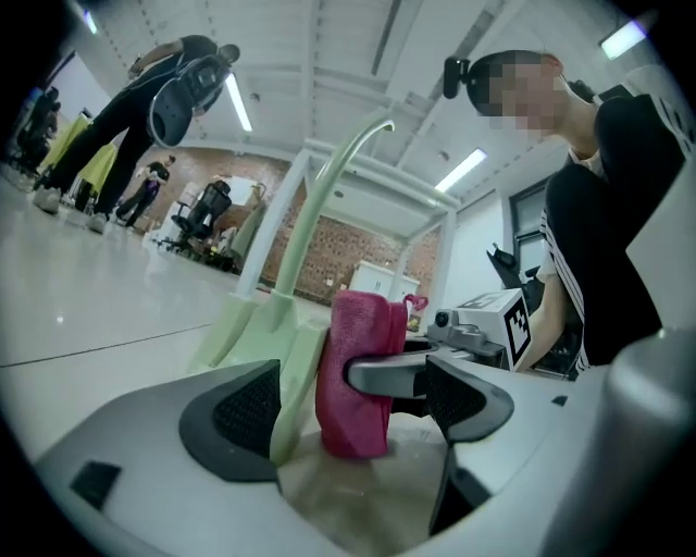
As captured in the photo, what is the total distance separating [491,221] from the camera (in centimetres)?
228.9

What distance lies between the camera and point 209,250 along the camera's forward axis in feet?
6.408

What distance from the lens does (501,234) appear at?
2.018 metres

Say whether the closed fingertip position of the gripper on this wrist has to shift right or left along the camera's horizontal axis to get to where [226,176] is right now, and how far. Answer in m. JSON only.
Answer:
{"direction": "left", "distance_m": 2.234}

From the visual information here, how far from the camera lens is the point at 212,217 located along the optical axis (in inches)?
69.46

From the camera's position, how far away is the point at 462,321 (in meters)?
0.163

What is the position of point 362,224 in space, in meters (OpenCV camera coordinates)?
(0.055, -0.379, 1.136)

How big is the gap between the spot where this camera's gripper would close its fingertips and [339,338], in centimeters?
2.4

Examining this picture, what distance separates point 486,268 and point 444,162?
1.985m

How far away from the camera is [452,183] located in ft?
7.586

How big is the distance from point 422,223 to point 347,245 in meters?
2.178

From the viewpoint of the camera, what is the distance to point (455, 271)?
9.626ft

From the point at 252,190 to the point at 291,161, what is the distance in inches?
48.39

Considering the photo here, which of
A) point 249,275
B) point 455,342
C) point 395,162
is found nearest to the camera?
point 455,342

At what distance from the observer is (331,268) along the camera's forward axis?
2.804 m

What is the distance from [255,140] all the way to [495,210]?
5.104 metres

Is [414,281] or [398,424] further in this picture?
[414,281]

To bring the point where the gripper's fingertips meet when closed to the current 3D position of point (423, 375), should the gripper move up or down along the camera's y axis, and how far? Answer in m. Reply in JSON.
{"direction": "down", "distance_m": 0.021}

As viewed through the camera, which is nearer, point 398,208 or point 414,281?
point 398,208

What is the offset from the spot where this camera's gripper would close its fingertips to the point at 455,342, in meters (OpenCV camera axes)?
(0.095, 0.013, 0.039)

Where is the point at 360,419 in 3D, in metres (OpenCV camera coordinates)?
(0.004, 0.114, 0.108)

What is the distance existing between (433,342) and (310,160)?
2.716 ft

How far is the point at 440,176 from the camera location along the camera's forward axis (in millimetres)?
2710

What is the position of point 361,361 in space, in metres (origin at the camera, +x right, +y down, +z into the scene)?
(0.005, 0.062, 0.114)

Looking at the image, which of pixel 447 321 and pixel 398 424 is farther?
pixel 398 424

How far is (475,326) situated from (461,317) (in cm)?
2.3

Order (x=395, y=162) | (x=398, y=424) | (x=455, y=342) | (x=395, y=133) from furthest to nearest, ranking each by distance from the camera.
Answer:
(x=395, y=162) > (x=395, y=133) > (x=398, y=424) > (x=455, y=342)
